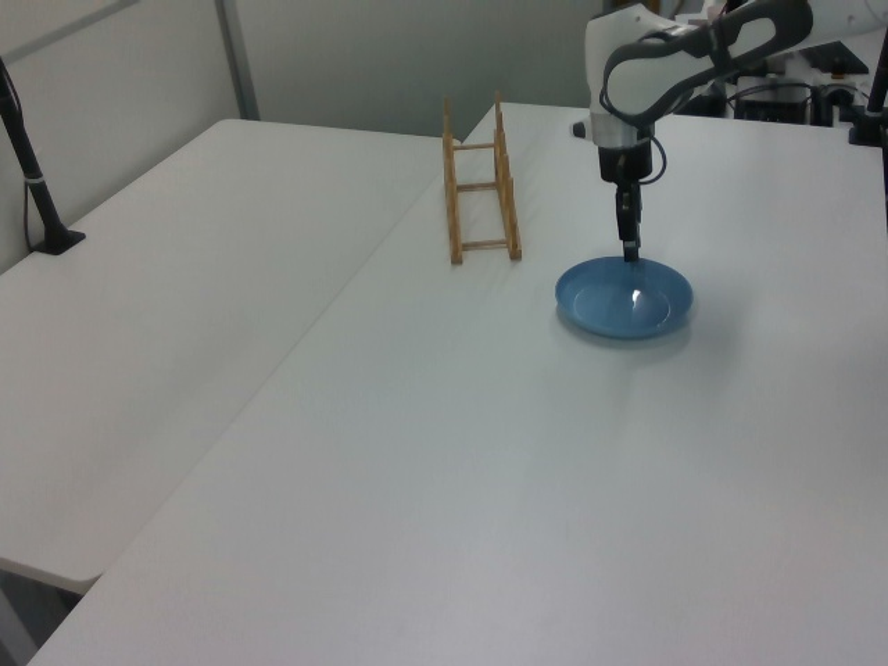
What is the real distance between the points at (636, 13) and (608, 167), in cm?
21.0
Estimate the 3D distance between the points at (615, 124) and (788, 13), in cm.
29.4
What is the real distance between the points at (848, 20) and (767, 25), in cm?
8.3
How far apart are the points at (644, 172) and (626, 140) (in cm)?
6.0
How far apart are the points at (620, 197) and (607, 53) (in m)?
0.204
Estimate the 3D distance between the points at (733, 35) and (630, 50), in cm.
12.9
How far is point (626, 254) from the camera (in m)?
1.278
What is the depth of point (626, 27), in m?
1.119
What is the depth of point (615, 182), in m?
1.223
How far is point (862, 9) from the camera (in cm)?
90.4
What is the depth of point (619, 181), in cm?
121.9
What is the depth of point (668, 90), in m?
1.022
